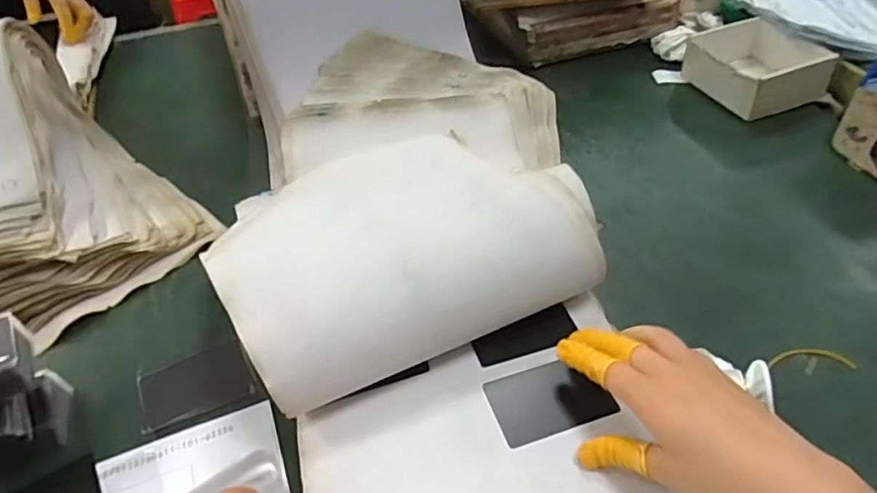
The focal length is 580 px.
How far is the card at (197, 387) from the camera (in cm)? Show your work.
Opposite edges: (141, 409), (252, 369)
Actual size: about 10.0 cm
Apparent size = sqrt((252 - 141)^2 + (409 - 369)^2) = 118 px
Depth = focal length * actual size / apparent size = 580 * 10.0 / 118 = 49.2 cm
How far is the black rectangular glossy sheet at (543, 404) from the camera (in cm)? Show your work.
Opposite edges: (501, 430), (609, 393)
Actual size: about 8.3 cm
Apparent size = sqrt((609 - 501)^2 + (430 - 393)^2) = 114 px
Depth = focal length * actual size / apparent size = 580 * 8.3 / 114 = 42.2 cm
